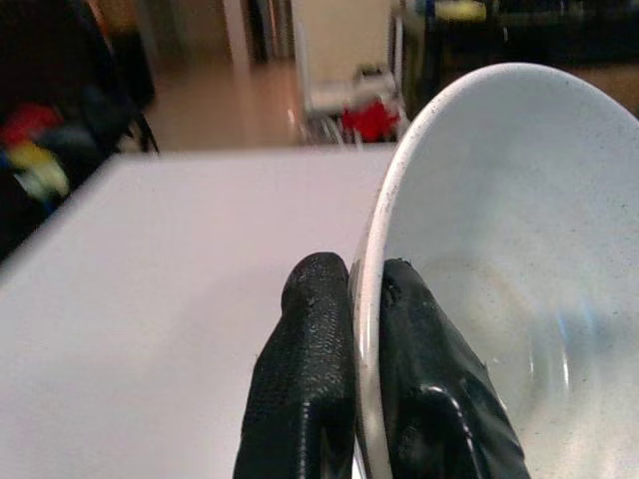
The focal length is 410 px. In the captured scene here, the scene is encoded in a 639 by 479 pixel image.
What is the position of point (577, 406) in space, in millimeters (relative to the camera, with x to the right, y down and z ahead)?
(89, 59, 141)

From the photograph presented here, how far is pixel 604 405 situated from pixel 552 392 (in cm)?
1.6

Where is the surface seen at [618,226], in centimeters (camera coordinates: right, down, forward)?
(10.1, -0.4, 13.8)

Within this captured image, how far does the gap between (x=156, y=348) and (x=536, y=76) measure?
24.5cm

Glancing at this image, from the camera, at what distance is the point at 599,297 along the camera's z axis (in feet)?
0.47

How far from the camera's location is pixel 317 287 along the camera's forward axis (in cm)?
7.2

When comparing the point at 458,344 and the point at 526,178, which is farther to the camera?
the point at 526,178

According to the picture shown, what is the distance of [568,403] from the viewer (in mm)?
142

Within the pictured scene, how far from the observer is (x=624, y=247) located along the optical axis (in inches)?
5.47

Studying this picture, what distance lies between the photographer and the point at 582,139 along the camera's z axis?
0.410 ft

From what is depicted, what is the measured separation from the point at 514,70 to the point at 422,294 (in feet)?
0.22

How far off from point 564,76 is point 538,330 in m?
0.09

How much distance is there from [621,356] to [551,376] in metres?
0.02

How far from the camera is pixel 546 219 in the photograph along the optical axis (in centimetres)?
14.3

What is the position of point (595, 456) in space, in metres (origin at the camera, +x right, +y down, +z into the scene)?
(0.089, 0.071, 0.133)

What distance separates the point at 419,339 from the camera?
62 millimetres

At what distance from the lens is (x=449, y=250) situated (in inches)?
5.42

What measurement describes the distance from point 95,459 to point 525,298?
21.1 cm

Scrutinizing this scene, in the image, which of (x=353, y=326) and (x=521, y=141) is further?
(x=521, y=141)

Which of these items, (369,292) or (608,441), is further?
(608,441)

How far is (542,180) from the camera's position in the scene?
13.6 centimetres
